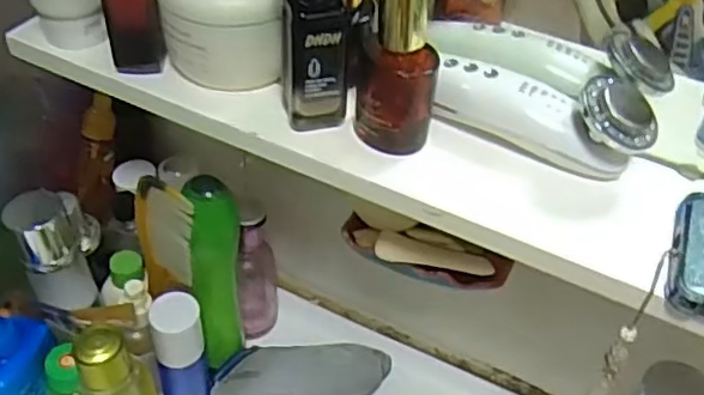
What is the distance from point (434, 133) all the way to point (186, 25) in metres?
0.157

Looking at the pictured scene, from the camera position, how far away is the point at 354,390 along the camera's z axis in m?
0.637

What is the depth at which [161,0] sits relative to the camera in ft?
1.365

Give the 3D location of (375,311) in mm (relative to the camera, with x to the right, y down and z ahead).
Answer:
(22, 109, 691)

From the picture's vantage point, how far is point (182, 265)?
0.557m

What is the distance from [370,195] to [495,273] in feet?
0.421

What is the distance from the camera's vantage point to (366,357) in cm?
65.4

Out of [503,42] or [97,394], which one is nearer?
[503,42]

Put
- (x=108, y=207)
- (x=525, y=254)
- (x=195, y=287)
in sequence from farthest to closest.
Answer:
(x=108, y=207), (x=195, y=287), (x=525, y=254)

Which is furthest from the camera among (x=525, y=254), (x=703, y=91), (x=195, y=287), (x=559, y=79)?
(x=195, y=287)

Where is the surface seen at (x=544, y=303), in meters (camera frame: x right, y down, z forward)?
(0.167, 0.092, 0.626)

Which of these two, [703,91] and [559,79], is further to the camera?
[703,91]

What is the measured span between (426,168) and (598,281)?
0.111m

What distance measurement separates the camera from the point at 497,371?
2.144ft

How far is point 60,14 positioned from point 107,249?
23.9 cm

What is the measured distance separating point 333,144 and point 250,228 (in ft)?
0.665

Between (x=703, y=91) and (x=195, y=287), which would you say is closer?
(x=703, y=91)

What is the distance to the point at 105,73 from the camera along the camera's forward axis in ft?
1.503

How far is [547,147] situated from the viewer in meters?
0.414

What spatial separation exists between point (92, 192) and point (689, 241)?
0.481 m

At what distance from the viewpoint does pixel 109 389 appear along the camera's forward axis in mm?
510

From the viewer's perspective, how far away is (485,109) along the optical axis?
1.390 ft

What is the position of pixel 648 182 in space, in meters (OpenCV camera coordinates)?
(0.168, -0.008, 0.410)
